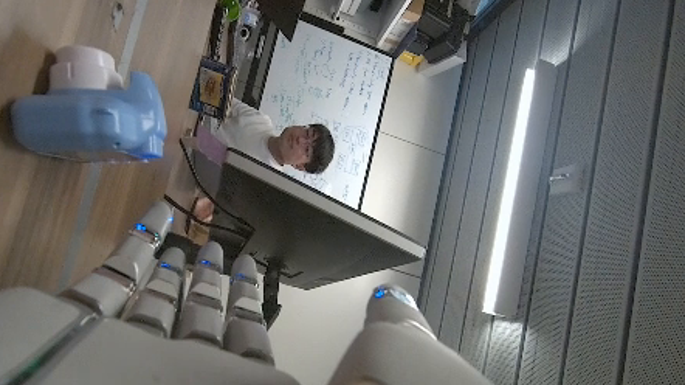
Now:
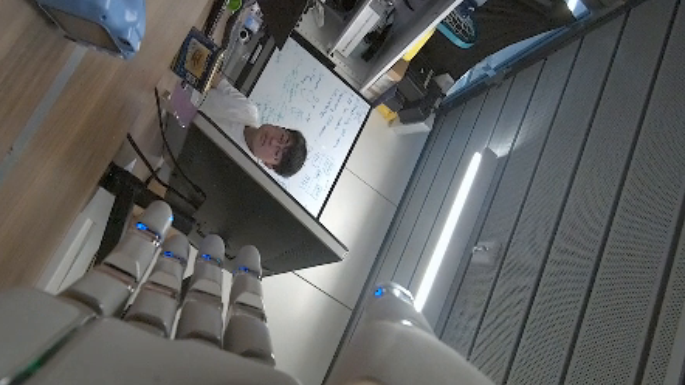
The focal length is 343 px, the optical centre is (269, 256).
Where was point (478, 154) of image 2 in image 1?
[529, 70]
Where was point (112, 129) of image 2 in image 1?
[150, 200]
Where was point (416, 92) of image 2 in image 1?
[439, 25]
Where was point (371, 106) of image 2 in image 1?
[392, 58]
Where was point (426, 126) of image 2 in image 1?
[460, 58]
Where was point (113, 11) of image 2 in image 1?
[127, 130]
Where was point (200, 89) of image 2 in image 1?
[220, 116]
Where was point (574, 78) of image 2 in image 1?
out of view
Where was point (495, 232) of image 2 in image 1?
[572, 152]
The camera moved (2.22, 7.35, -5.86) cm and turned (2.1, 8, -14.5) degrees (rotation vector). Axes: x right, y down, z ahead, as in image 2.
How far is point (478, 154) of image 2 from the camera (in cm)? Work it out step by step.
Match in image 1: (529, 70)
Lens distortion: small, but non-square pixels can throw off triangulation
Depth: about 212.9 cm
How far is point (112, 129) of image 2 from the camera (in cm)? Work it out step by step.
Match in image 1: (150, 200)
Lens distortion: small, but non-square pixels can throw off triangulation
Depth: about 48.1 cm
